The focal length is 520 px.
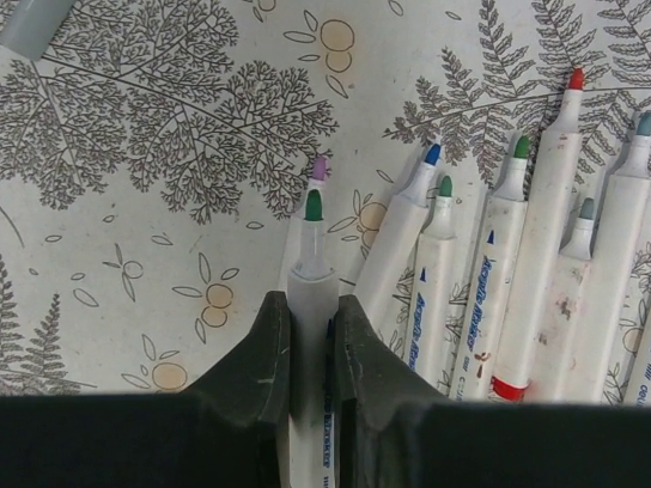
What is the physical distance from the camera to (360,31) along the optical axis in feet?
0.540

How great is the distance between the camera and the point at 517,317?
17.4cm

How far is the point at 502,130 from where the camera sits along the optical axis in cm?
17.1

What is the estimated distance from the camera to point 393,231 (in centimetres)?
16.9

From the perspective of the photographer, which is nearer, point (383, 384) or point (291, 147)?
point (383, 384)

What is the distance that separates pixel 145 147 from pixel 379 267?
8.8cm

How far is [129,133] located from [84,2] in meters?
0.043

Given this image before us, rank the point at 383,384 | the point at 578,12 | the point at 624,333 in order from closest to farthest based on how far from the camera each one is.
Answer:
the point at 383,384 → the point at 578,12 → the point at 624,333

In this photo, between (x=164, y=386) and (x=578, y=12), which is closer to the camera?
(x=578, y=12)

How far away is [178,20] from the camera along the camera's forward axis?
0.164m

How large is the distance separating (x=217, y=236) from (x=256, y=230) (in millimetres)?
14

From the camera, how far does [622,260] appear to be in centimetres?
16.8

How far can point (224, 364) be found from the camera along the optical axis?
9.3cm

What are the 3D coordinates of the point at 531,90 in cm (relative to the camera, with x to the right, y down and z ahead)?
(6.7, -5.0, 16.8)

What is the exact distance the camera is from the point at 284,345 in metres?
0.103

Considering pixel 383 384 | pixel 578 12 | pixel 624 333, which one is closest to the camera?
pixel 383 384

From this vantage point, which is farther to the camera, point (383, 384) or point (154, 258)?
point (154, 258)

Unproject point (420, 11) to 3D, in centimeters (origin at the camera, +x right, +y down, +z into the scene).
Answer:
(3.0, -7.4, 16.3)

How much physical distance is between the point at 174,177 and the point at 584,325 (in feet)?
0.484

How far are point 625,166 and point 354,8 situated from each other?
0.101 metres

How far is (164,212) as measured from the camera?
17.6 centimetres

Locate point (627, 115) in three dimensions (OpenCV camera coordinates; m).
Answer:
(0.099, -0.042, 0.170)

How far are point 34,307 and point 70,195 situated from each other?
44 millimetres
